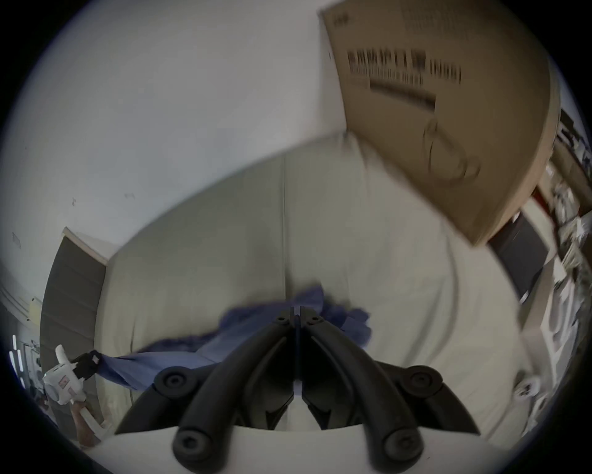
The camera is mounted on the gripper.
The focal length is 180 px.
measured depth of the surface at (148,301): 335 millimeters
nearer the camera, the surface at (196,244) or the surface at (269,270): the surface at (269,270)
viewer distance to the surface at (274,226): 341 millimeters
